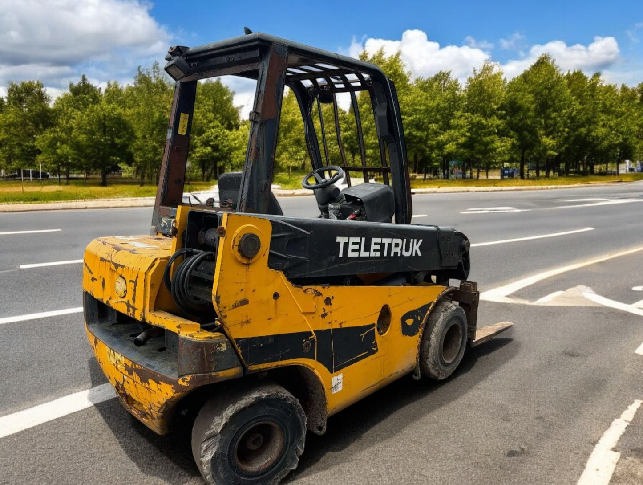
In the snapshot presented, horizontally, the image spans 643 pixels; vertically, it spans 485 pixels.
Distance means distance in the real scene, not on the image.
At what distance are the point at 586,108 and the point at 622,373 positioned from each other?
55515 millimetres

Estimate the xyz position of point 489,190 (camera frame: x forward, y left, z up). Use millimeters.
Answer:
(34656, -11838, 3664)

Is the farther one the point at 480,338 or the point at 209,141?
the point at 209,141

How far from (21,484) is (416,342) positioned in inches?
113

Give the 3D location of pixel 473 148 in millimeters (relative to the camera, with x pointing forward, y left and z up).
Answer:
(42562, -13116, 8154)

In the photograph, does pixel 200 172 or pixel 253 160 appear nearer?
pixel 253 160

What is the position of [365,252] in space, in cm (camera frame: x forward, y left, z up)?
(340, -30, -7)

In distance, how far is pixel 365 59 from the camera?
3916cm

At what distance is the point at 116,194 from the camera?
27.4 m

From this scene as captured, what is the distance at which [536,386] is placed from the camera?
4.48 metres

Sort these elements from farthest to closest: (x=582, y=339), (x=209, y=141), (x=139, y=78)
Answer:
(x=139, y=78), (x=209, y=141), (x=582, y=339)

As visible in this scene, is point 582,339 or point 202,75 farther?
point 582,339

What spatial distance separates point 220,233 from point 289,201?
19.1 metres

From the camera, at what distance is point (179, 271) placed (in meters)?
2.86

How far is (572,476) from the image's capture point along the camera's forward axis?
10.3ft

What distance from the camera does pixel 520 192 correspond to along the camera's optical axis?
3291cm

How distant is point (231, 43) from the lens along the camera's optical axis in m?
3.17

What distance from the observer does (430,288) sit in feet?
13.6

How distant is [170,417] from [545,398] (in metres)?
3.14

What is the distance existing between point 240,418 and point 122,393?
835 mm

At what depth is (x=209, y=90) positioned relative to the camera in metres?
36.5

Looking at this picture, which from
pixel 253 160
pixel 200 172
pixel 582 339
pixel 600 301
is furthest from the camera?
pixel 200 172

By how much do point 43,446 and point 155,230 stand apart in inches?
68.8
